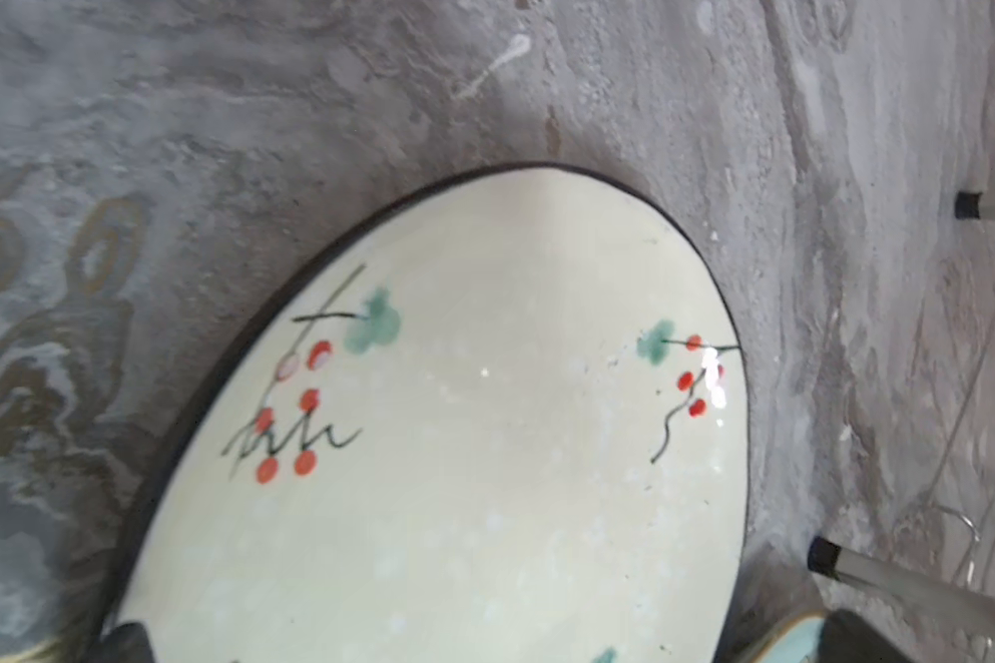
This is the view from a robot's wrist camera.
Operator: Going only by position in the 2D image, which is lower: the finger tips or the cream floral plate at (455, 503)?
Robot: The finger tips.
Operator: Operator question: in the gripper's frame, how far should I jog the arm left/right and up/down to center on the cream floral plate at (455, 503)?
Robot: Left: 0.8 centimeters / down: 3.6 centimeters.
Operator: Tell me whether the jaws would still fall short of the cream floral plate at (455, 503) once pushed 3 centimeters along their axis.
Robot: Yep.
